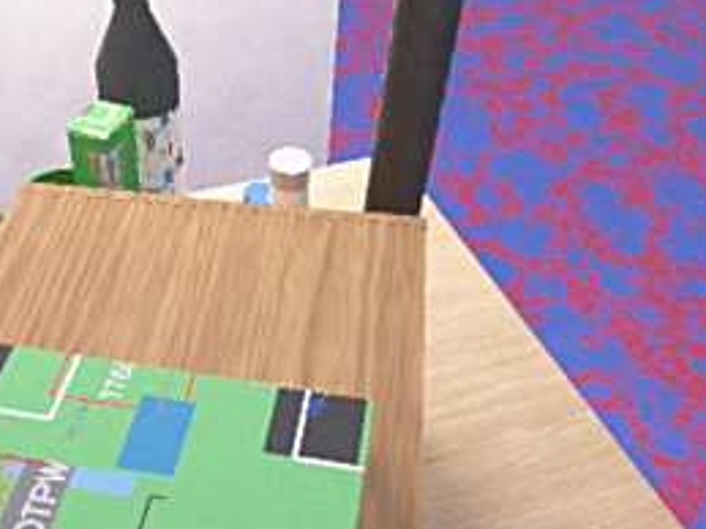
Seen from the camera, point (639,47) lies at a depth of 111in.
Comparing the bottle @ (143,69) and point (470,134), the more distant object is point (470,134).
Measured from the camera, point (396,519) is 16in away.
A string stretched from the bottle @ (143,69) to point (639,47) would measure 89in.
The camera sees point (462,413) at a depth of 32in.
